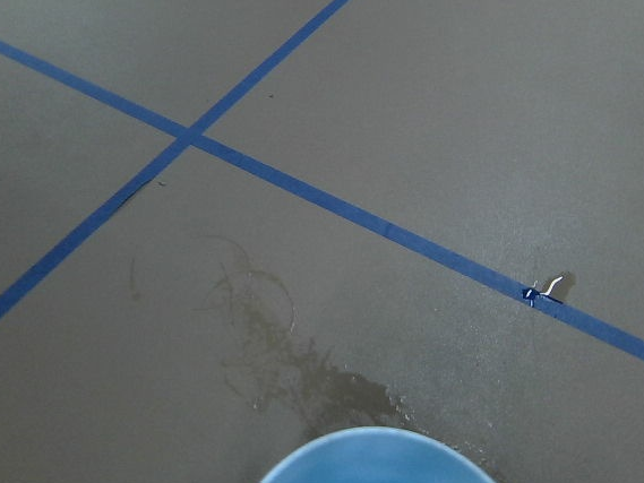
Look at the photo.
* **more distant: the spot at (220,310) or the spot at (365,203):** The spot at (365,203).
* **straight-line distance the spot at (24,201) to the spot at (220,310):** 13.1cm.
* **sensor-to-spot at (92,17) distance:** 38.4cm.
